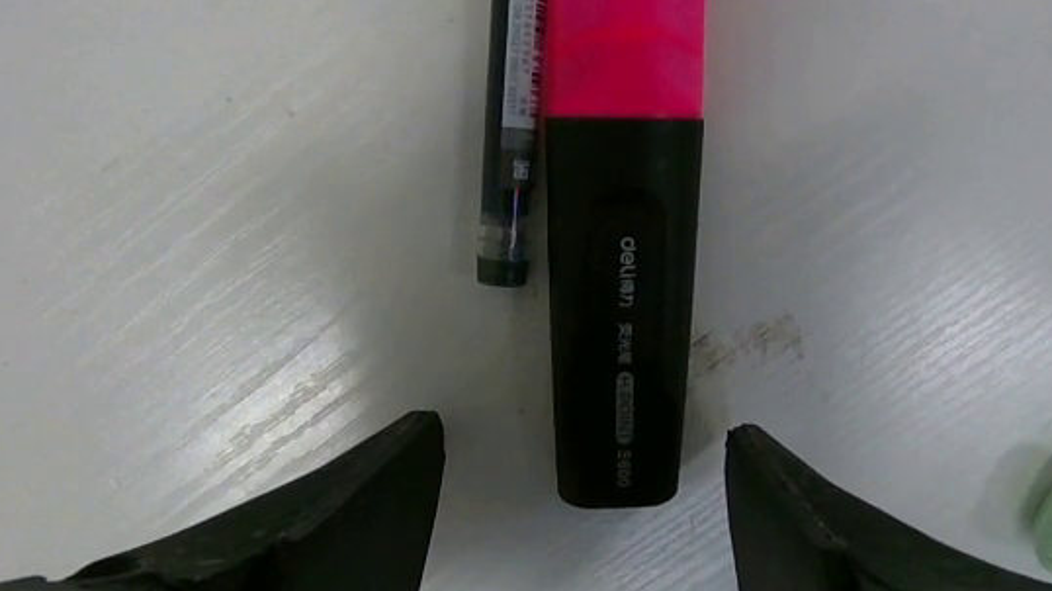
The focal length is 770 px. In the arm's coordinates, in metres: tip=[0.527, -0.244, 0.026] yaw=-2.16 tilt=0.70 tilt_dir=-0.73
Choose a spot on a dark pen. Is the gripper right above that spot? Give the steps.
Dark pen: at (513, 87)
Spot straight below the gripper: (578, 433)
Offset right in the picture ≈ -0.011 m
Offset up in the picture ≈ 0.063 m
Picture right, in the arm's axes = (cos(yaw), sin(yaw)) = (cos(-2.16), sin(-2.16)) = (-0.556, -0.831)
Picture up, in the arm's axes = (-sin(yaw), cos(yaw)) = (0.831, -0.556)
Move = offset right × picture right + offset up × picture up = -0.011 × (-0.556, -0.831) + 0.063 × (0.831, -0.556) = (0.058, -0.026) m
Goal = tip + move = (0.527, -0.244) + (0.058, -0.026) = (0.585, -0.270) m
Distance to move = √(0.058² + (-0.026)²) = 0.064 m
Lined up (within 0.02 m)? 0.064 ≥ 0.02, so no
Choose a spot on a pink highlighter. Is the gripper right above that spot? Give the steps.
Pink highlighter: at (626, 263)
Spot straight below the gripper: (578, 433)
Offset right in the picture ≈ 0.007 m
Offset up in the picture ≈ 0.034 m
Picture right, in the arm's axes = (cos(yaw), sin(yaw)) = (cos(-2.16), sin(-2.16)) = (-0.556, -0.831)
Picture up, in the arm's axes = (-sin(yaw), cos(yaw)) = (0.831, -0.556)
Move = offset right × picture right + offset up × picture up = 0.007 × (-0.556, -0.831) + 0.034 × (0.831, -0.556) = (0.024, -0.025) m
Goal = tip + move = (0.527, -0.244) + (0.024, -0.025) = (0.551, -0.269) m
Distance to move = √(0.024² + (-0.025)²) = 0.035 m
Lined up (within 0.02 m)? 0.035 ≥ 0.02, so no
